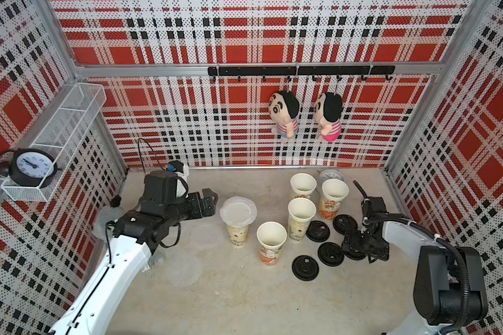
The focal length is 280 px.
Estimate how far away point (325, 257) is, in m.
0.95
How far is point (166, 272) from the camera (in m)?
0.94
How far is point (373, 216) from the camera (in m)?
0.73
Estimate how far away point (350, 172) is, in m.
1.25
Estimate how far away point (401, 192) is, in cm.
119.9
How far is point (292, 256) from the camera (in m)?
0.98
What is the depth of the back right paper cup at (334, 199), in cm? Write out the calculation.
Edges: (331, 220), (336, 178)
Real span ≈ 15.2 cm
Span in the image = √((336 - 331)² + (220 - 178)²) = 42 px
Depth = focal length × real span / span in the image = 280 × 15.2 / 42 = 101.3 cm
